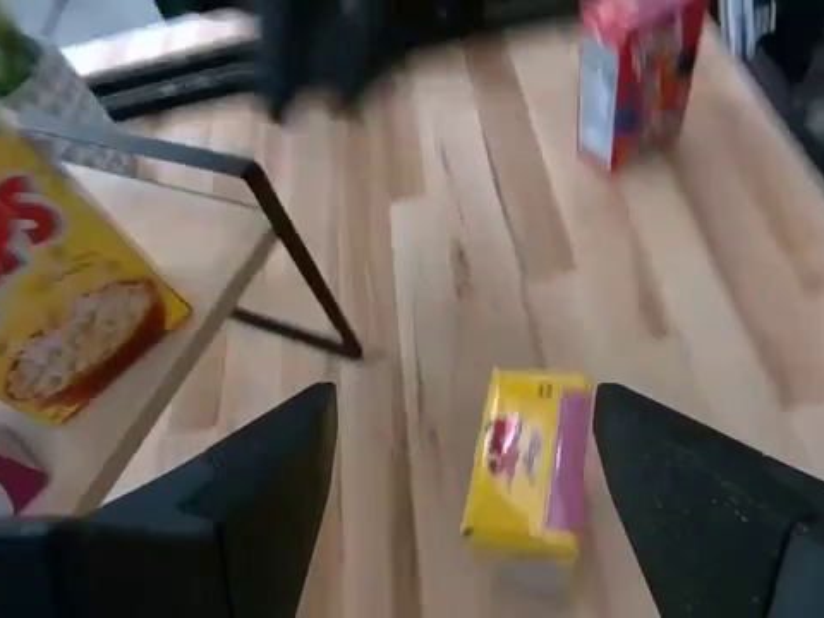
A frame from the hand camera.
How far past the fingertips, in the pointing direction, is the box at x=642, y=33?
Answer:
Approx. 0.292m.
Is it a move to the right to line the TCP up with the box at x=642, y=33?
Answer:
yes
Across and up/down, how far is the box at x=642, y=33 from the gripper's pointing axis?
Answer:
0.128m right, 0.103m up.
